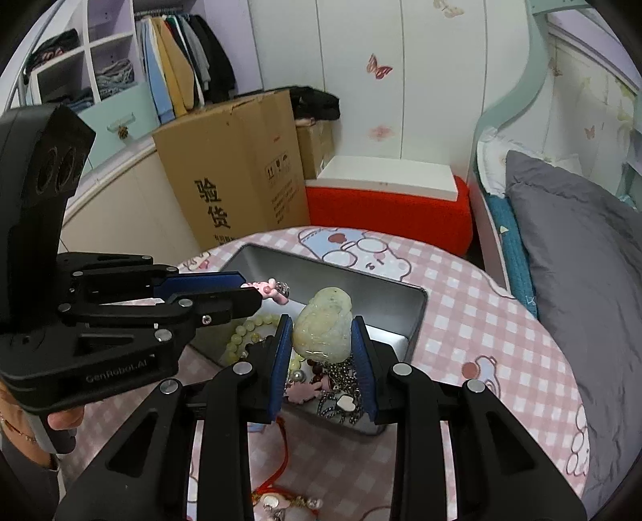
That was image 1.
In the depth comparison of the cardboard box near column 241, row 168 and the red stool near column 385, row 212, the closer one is the cardboard box.
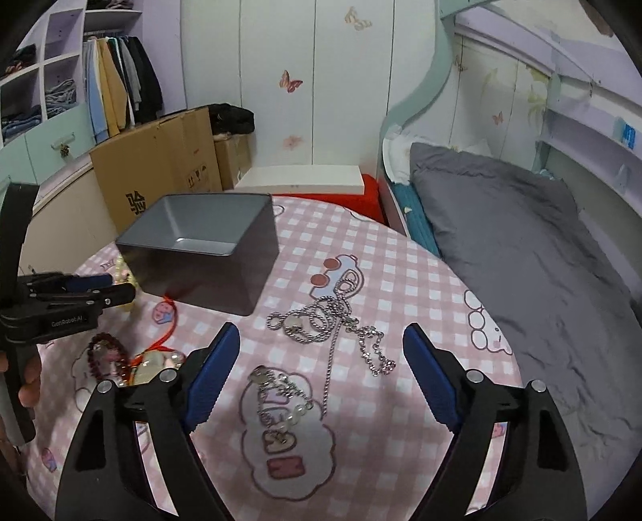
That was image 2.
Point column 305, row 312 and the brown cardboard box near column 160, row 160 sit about 75.6 cm from each other.
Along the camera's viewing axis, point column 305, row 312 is 20.8 cm out.
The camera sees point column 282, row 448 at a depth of 12.3 cm.
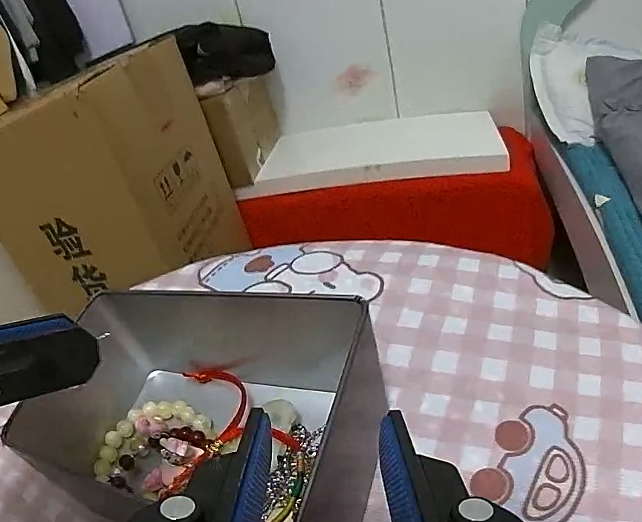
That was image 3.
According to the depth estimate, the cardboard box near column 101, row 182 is 72.2 cm from the camera.
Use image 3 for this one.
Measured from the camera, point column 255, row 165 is 117.8 cm away.
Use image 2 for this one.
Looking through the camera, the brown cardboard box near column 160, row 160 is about 63.8 cm away.
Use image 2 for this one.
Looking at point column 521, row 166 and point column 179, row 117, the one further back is point column 521, row 166.
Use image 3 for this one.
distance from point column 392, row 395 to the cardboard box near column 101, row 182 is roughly 68.6 cm
